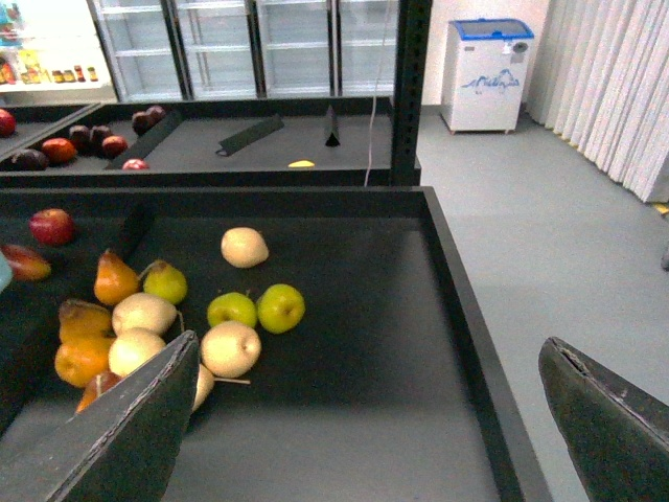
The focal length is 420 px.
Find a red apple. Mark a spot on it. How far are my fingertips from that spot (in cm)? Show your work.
Where the fingertips would meet: at (367, 349), depth ≈ 10.0 cm
Red apple: at (52, 224), depth ≈ 87.1 cm
Ahead = object depth - fingertip depth = 87.1 - 10.0 = 77.1 cm
Right of the fingertips ≈ -60.4 cm
Down from the fingertips ≈ -8.9 cm
Total distance = sqrt(ahead^2 + right^2 + down^2) = sqrt(77.1^2 + (-60.4)^2 + (-8.9)^2) = 98.3 cm
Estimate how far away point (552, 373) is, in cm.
9.5
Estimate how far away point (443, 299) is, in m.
0.725
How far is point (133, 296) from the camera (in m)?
0.661
